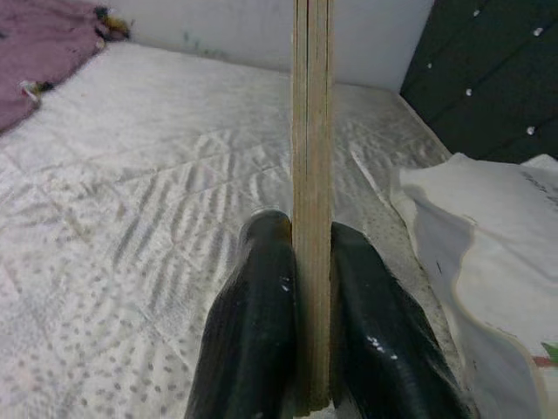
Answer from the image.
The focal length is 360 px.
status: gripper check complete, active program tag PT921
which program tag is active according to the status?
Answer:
PT921
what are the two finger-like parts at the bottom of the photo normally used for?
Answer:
they're used for gripping and holding objects.
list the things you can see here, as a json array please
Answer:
["gripper fingers", "tall narrow striped object", "patterned sheet", "crumpled cloth", "pillow-like item", "studded panel", "wall"]
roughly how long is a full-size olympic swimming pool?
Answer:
an olympic swimming pool is 50 metres long.
The point at (58,118) vs the spot seen at (312,131): is the first one farther from the camera? (yes/no)
Answer:
Yes
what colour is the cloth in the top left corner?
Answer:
dusty purple
what is distance of the point at (437,211) to the camera
Answer:
About 60.6 centimetres
